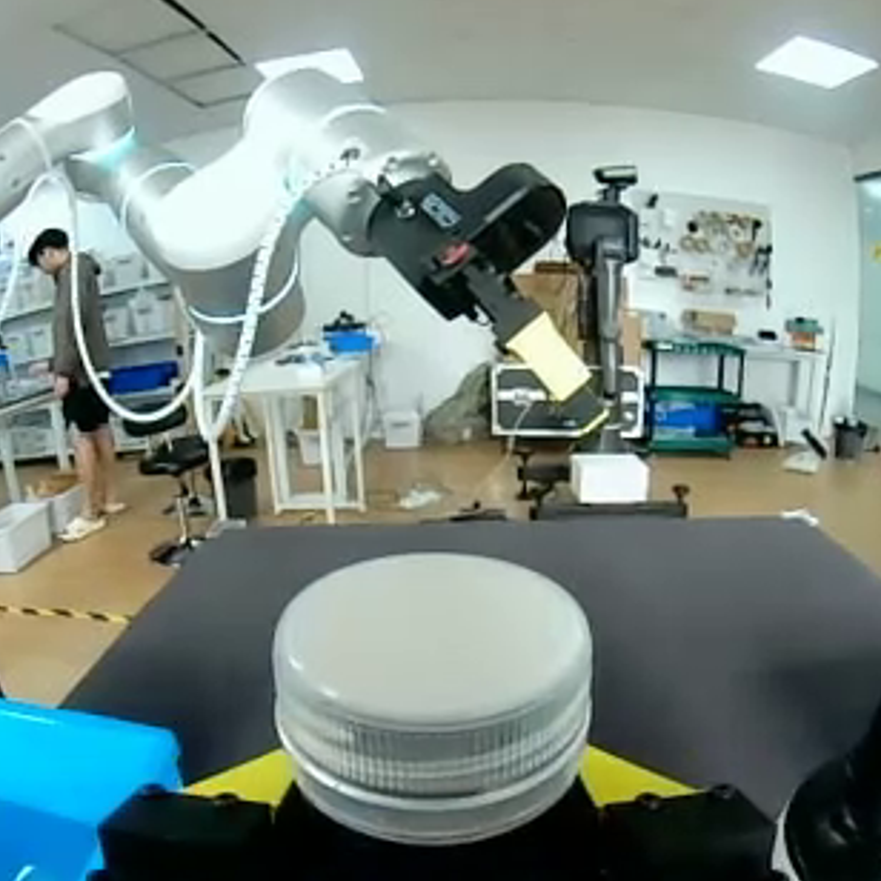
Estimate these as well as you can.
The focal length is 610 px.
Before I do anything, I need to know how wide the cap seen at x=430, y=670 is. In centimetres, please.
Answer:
4.3 cm
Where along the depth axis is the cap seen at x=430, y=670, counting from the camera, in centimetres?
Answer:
7.7 cm
